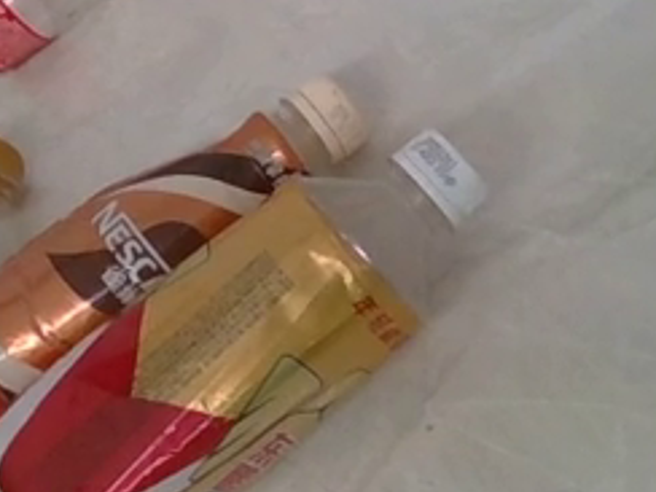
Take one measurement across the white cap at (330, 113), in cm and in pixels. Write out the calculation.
Actual size ≈ 3.1 cm
Edge pixels: (307, 81), (356, 149)
Size in pixels = √((356 - 307)² + (149 - 81)²) = 84 px
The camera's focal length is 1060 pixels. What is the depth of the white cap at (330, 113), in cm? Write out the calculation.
Distance = focal length · actual size / size in pixels = 1060 · 3.1 / 84 = 39.1 cm
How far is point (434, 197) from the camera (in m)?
0.330
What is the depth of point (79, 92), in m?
0.512
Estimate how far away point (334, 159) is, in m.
0.392
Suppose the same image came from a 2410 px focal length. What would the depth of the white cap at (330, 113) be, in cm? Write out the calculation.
Distance = focal length · actual size / size in pixels = 2410 · 3.1 / 84 = 88.9 cm
